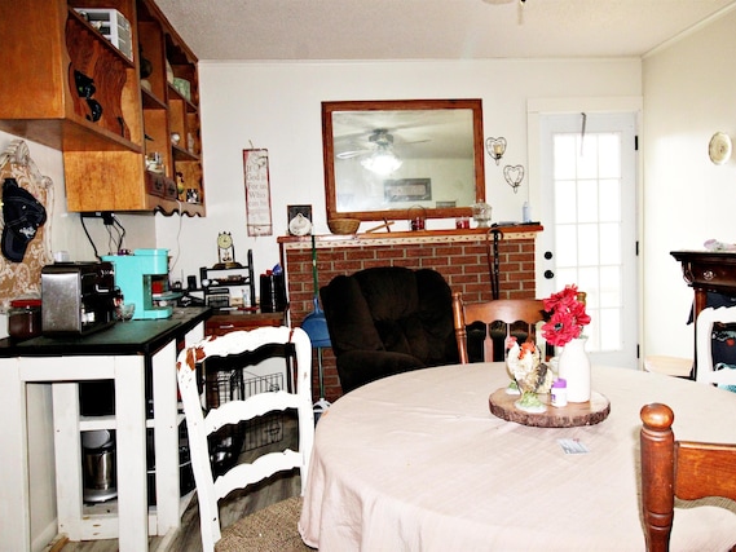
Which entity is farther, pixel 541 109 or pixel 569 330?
pixel 541 109

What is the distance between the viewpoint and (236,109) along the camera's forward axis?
406 cm

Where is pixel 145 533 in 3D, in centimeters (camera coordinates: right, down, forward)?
(-78, 90, 192)

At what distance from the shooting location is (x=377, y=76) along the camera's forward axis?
13.5 ft

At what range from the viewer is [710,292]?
2.88m

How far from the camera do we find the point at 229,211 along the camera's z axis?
4085 millimetres

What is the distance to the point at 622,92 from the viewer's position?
4265 mm

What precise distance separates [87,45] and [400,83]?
2.36 m

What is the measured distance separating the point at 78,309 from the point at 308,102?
8.45 feet

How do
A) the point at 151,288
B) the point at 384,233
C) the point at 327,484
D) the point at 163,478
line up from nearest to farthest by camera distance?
the point at 327,484
the point at 163,478
the point at 151,288
the point at 384,233

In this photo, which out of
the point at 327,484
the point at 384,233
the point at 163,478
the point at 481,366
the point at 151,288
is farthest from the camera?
the point at 384,233

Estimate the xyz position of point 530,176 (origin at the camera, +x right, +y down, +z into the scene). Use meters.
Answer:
(1.29, -0.79, 4.24)

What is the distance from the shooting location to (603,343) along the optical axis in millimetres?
4405

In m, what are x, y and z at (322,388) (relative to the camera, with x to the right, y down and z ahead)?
(-0.32, 0.80, 3.86)

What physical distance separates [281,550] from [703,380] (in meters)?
1.36

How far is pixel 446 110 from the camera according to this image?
13.6ft

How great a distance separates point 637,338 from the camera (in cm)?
438

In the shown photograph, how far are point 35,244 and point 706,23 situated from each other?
412cm

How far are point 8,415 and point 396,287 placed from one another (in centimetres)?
200

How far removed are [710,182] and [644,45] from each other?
3.98ft

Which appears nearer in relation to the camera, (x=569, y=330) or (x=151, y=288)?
(x=569, y=330)

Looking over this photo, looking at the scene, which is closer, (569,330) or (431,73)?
(569,330)

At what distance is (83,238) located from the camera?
8.90 ft
